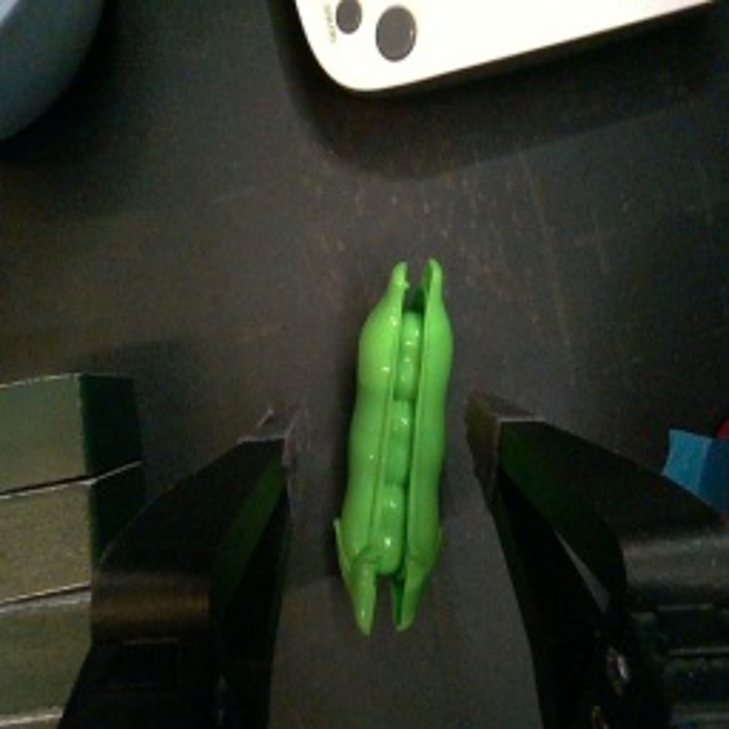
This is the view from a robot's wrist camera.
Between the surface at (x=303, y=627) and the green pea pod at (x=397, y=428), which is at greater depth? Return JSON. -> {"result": "surface at (x=303, y=627)"}
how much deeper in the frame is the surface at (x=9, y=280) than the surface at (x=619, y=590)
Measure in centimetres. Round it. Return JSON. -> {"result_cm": 9}
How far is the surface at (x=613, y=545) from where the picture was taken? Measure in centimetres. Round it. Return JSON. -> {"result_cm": 7}
